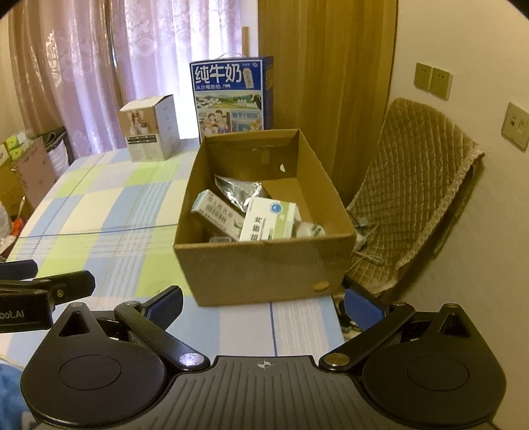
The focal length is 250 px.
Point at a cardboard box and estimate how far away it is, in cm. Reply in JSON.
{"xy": [280, 269], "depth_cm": 29.1}
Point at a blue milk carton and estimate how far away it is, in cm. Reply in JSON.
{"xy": [232, 90], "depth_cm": 60.1}
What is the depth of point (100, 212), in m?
0.524
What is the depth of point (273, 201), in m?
0.371
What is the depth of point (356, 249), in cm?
83.0
